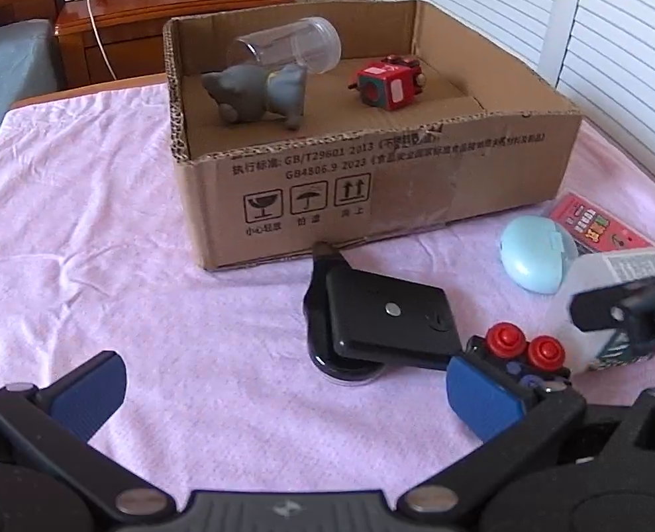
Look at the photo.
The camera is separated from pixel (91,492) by 6.0 centimetres.
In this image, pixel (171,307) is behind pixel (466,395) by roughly 12.9 centimetres.
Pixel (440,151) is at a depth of 25.9 centimetres.
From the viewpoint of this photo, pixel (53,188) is 31.6 centimetres away.
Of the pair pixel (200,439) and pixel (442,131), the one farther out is pixel (442,131).
